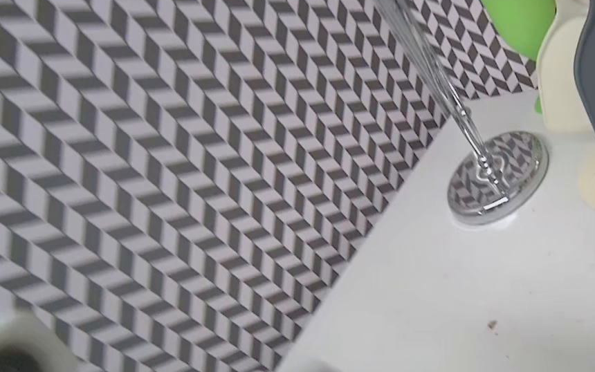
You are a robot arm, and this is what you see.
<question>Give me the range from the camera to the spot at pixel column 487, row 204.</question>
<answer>53.7 centimeters</answer>
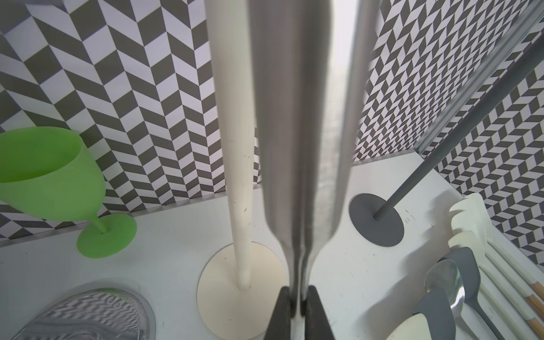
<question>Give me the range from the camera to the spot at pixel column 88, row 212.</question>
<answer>24.1 centimeters</answer>
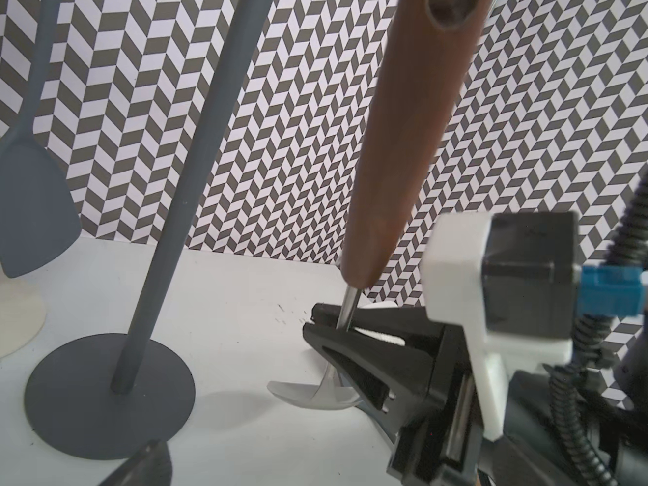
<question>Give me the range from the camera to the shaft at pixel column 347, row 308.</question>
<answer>19.1 centimeters</answer>
